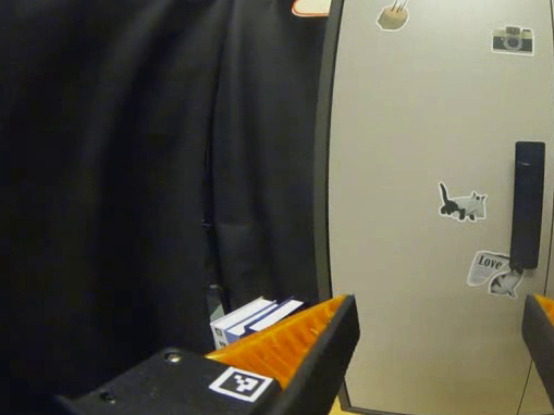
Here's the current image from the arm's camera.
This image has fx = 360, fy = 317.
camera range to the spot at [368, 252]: 37 cm
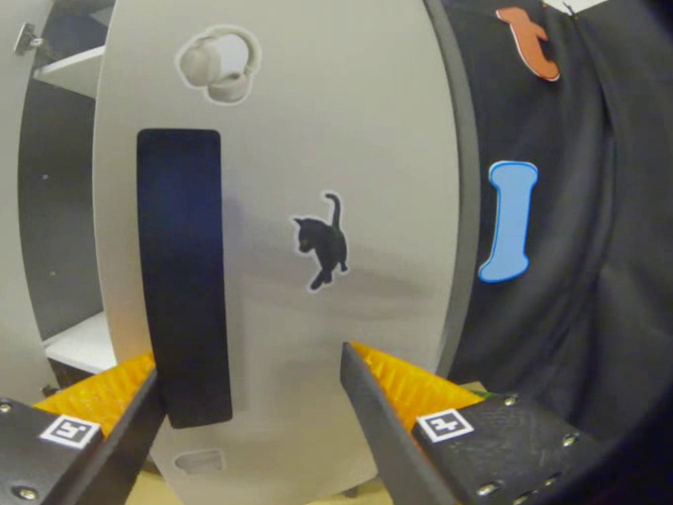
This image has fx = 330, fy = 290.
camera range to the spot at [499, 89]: 54 cm
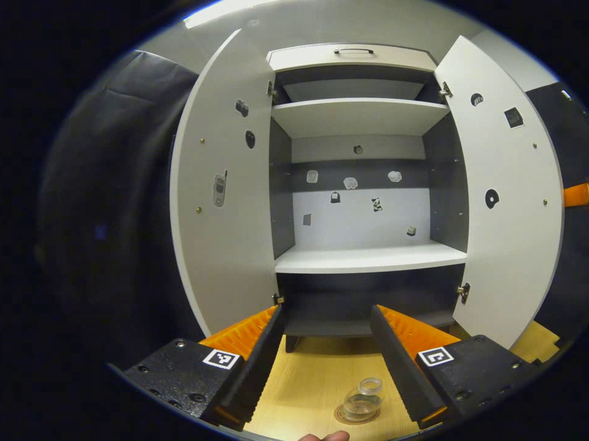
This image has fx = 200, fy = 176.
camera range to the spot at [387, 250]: 50 cm
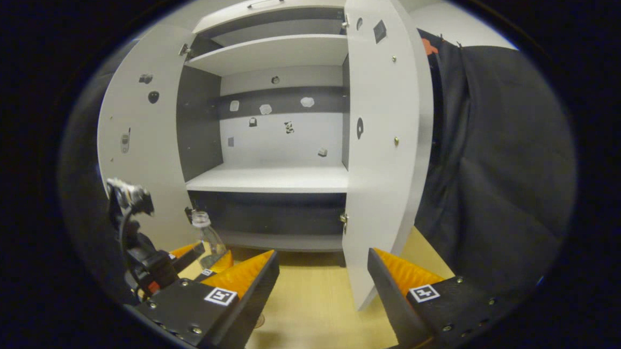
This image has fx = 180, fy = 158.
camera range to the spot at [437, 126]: 66 cm
